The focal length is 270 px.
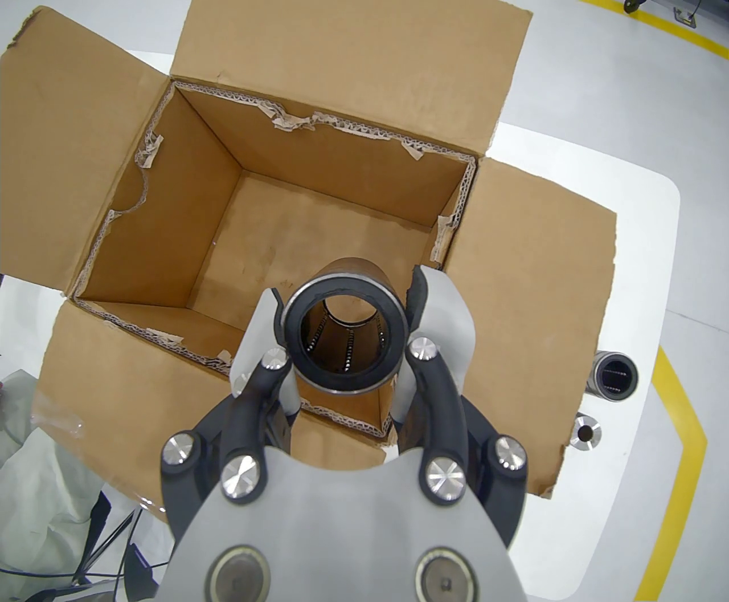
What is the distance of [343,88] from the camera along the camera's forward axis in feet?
0.72

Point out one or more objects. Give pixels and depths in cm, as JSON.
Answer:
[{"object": "hollow metal bearing cylinder", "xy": [344, 336], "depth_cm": 14.1}, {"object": "larger bearing", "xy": [614, 373], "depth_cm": 27.0}]

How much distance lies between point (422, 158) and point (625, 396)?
1.045 ft

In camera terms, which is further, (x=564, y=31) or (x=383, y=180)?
(x=564, y=31)

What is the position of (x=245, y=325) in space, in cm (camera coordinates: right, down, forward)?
(-14.6, 4.7, 36.5)

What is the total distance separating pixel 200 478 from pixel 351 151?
269mm

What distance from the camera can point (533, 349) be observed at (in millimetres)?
191

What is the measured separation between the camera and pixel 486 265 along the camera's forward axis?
20.1cm

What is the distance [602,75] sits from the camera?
1.03 meters

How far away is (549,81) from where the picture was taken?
1050 millimetres

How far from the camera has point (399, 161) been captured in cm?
24.9

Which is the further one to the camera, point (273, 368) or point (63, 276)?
point (63, 276)

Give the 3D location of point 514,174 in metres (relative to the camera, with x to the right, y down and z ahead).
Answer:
(0.127, -0.091, 0.207)

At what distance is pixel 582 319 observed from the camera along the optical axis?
7.51 inches

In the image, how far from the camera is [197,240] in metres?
0.36

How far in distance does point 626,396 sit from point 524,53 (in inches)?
58.54

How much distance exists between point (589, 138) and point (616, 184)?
0.96 m
